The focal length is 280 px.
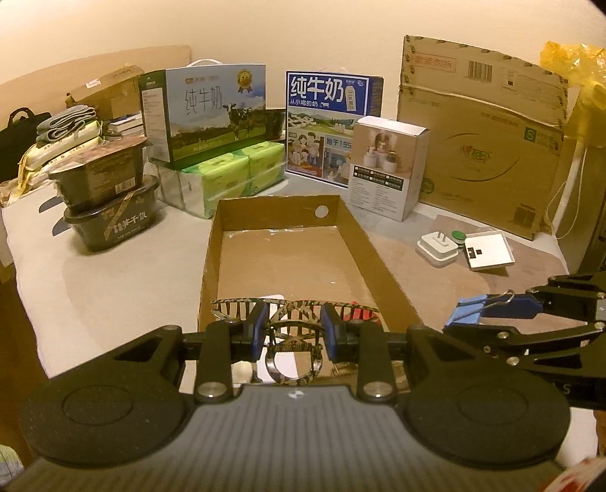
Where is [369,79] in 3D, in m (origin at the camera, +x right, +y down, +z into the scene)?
(0.157, -0.339, 0.517)

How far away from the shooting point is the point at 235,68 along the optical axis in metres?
0.509

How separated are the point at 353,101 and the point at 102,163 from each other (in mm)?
514

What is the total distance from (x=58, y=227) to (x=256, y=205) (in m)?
0.489

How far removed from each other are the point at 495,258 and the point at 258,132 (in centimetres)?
58.0

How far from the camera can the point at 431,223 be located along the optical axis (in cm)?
54.4

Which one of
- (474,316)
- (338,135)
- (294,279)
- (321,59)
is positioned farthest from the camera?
(321,59)

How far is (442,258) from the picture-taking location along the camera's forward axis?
0.418 meters

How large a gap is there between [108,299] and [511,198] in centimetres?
78.8

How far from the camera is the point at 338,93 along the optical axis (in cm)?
56.9

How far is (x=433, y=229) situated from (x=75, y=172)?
2.164 feet

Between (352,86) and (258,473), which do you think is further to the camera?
(352,86)

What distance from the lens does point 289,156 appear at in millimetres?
727

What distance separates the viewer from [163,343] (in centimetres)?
8.0

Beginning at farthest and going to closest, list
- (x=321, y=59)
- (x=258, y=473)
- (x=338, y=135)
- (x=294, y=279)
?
(x=321, y=59)
(x=338, y=135)
(x=294, y=279)
(x=258, y=473)

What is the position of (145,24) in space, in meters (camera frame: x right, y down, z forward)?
(-0.908, -1.297, 1.146)

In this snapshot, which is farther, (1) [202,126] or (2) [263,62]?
(2) [263,62]

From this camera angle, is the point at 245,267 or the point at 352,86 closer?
the point at 245,267

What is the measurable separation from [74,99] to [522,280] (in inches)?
65.10

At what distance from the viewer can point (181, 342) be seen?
0.294ft

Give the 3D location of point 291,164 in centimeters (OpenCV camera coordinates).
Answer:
(-1.3, -20.1, 73.8)

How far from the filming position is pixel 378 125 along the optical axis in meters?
0.487

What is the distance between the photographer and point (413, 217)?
567 mm
